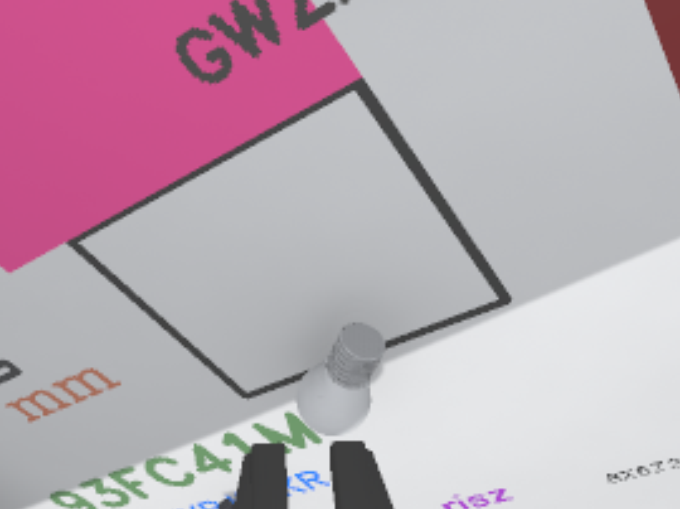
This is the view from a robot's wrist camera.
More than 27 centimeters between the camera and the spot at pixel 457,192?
No
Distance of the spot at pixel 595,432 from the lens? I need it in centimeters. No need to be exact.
I'd estimate 26 centimeters.
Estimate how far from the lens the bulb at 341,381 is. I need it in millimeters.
It's roughly 222 millimeters from the lens.
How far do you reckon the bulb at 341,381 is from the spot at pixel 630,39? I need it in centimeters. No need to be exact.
Somewhere around 11 centimeters.
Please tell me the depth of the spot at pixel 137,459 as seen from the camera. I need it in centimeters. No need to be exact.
About 29 centimeters from the camera.
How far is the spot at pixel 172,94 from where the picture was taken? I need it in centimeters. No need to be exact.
About 18 centimeters.
